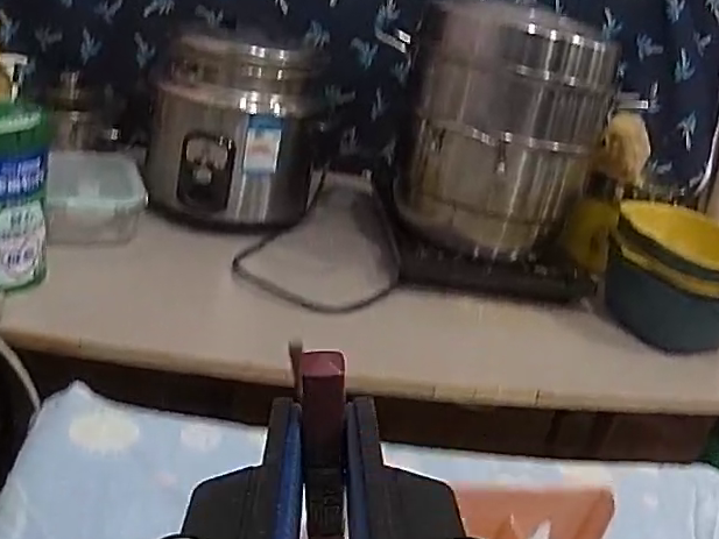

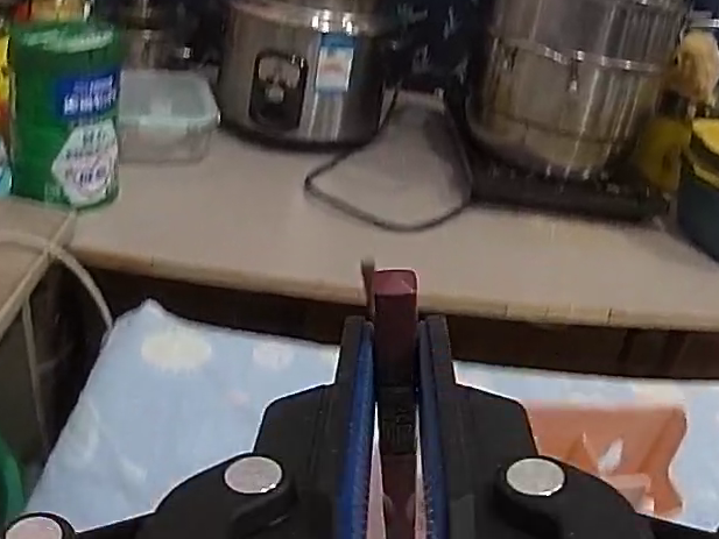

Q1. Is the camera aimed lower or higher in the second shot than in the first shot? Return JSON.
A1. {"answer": "lower"}

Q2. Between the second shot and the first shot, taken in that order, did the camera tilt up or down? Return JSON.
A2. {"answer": "up"}

